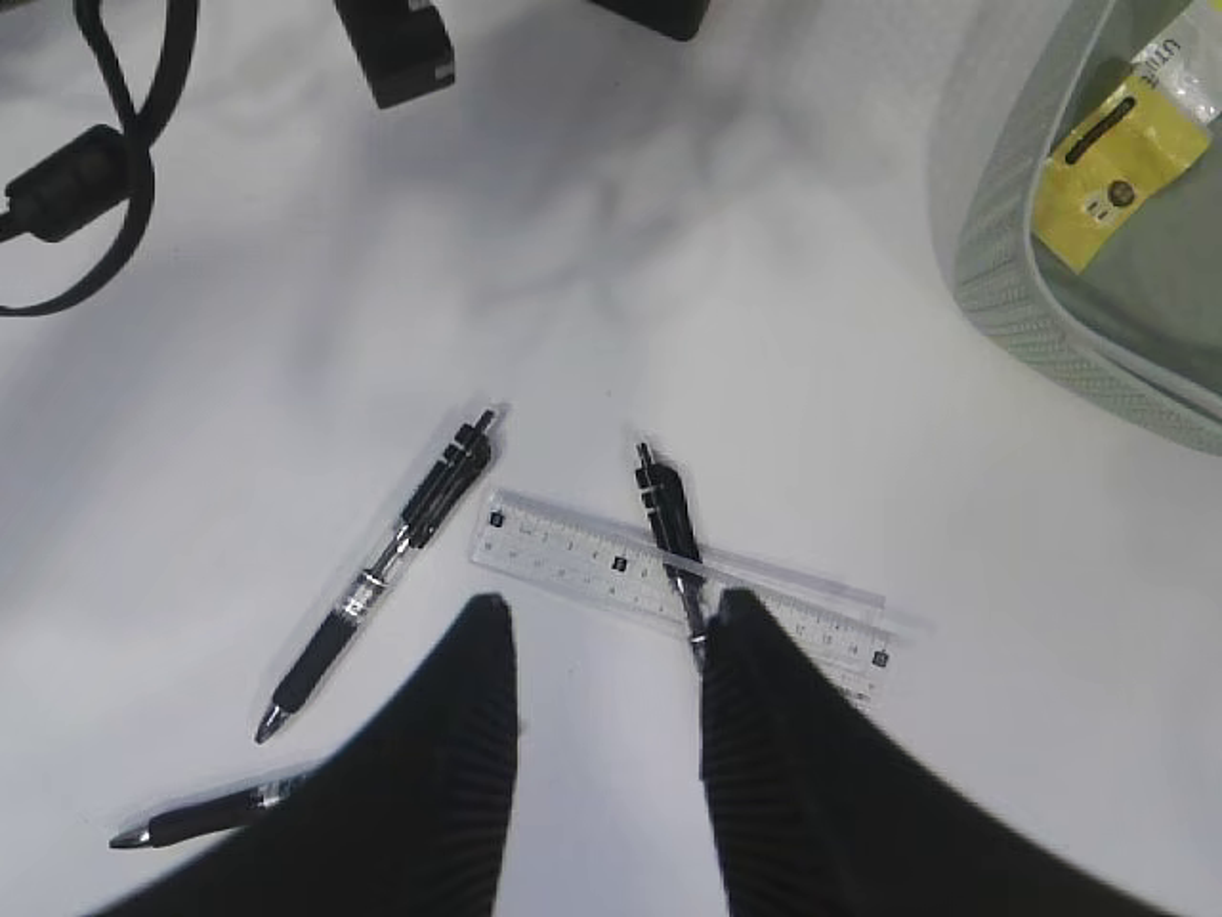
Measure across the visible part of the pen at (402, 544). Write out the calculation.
True size ≈ 14.6 cm
Edge pixels: (259, 741), (494, 419)
Size in the image = √((494 − 259)² + (741 − 419)²) = 399 px
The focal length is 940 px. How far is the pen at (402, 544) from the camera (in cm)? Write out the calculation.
Distance from the camera = focal length × true size ÷ size in the image = 940 × 14.6 ÷ 399 = 34.4 cm
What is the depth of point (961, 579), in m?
0.36
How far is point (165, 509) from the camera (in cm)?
35.5
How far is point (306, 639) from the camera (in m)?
0.35
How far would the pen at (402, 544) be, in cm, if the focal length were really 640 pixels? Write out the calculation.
Distance from the camera = focal length × true size ÷ size in the image = 640 × 14.6 ÷ 399 = 23.4 cm
